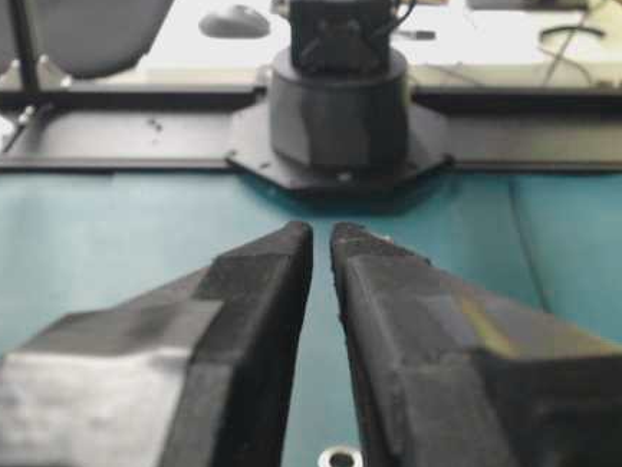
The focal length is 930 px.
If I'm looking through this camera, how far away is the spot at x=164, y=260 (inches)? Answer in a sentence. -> The spot at x=164, y=260 is at a depth of 22.0 in.
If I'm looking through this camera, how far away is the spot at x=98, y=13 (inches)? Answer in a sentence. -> The spot at x=98, y=13 is at a depth of 67.7 in.
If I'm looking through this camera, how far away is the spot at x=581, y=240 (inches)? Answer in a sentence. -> The spot at x=581, y=240 is at a depth of 21.9 in.
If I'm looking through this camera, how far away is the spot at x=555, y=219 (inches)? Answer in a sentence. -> The spot at x=555, y=219 is at a depth of 22.7 in.
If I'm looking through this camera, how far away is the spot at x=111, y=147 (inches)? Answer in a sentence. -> The spot at x=111, y=147 is at a depth of 26.5 in.
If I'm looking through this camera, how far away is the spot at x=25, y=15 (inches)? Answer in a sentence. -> The spot at x=25, y=15 is at a depth of 26.6 in.
